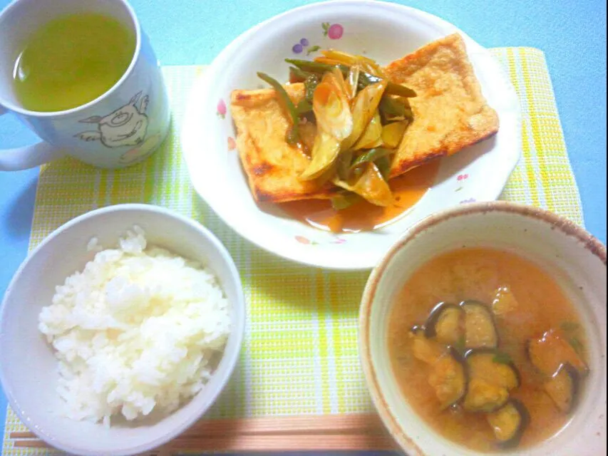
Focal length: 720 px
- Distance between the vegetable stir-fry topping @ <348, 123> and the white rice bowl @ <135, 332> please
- 15.4 centimeters
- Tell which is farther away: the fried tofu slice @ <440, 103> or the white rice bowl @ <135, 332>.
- the fried tofu slice
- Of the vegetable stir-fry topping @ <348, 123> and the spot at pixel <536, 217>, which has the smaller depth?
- the spot at pixel <536, 217>
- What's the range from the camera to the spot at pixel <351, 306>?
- 37.8 centimeters
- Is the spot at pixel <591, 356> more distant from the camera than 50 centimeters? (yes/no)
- no
